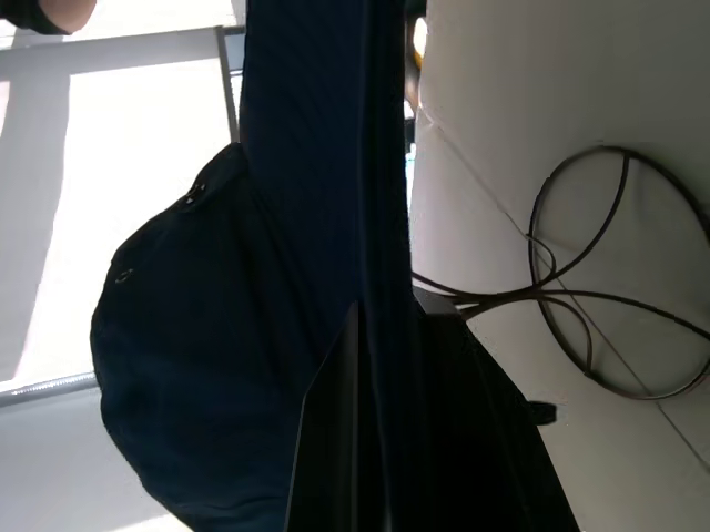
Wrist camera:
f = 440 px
Measured from the camera, the closer of point (645,17) and point (382,416) is point (382,416).
From where the picture was taken, point (208,204) is about 17.6 cm away.
The direct distance between point (645,17) and point (250,172) works out to 20.1 cm.
Measured from the camera, the farther of point (557,80) and point (691,215) is point (557,80).
The distance between the camera and point (399,170) comes out to 6.5 cm.
Point (250,172) appears at a camera distance of 18.2 cm.
